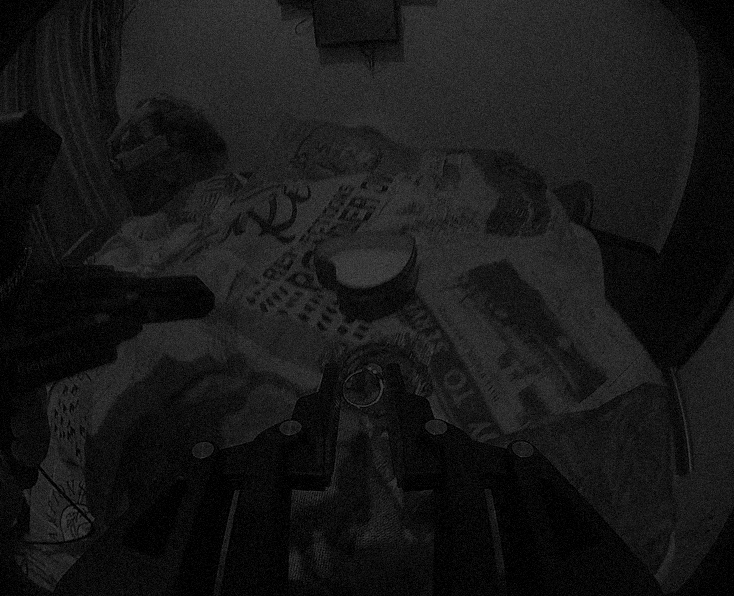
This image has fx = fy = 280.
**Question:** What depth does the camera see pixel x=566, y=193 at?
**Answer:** 42.8 inches.

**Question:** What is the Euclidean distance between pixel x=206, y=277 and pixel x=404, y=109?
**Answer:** 53.0 inches.

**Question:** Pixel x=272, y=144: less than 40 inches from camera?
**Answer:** Yes.

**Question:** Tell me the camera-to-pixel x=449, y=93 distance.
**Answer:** 42.1 inches.

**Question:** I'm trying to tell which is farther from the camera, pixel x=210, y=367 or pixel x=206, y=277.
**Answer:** Pixel x=206, y=277.

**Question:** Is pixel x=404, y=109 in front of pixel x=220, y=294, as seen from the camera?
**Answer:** No.

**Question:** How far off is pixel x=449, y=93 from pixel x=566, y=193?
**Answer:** 29.5 inches.

